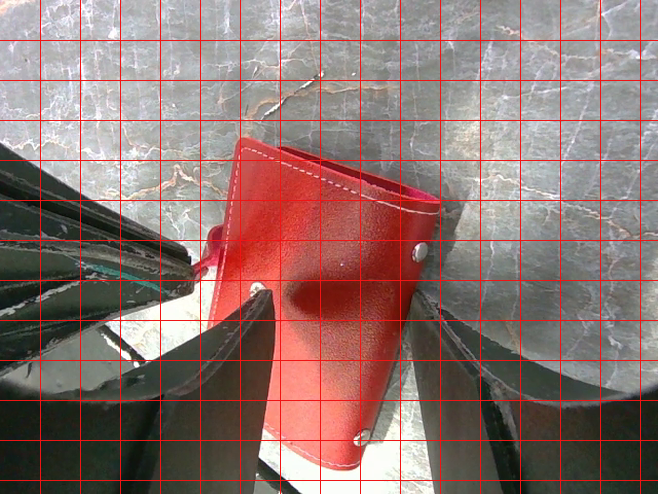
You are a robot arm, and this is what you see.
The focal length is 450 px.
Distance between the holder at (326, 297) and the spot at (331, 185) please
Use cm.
3.7
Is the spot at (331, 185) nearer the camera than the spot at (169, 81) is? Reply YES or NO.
YES
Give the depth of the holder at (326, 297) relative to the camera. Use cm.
14.8
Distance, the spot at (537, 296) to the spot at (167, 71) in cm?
18.3
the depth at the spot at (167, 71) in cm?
20.6
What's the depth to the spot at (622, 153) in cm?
11.2
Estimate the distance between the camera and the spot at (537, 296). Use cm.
12.9
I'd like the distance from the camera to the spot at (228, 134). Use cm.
19.0
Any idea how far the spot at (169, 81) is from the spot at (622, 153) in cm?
18.4
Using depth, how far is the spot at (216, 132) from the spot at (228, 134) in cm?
0.8
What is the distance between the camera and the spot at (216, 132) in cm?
19.4
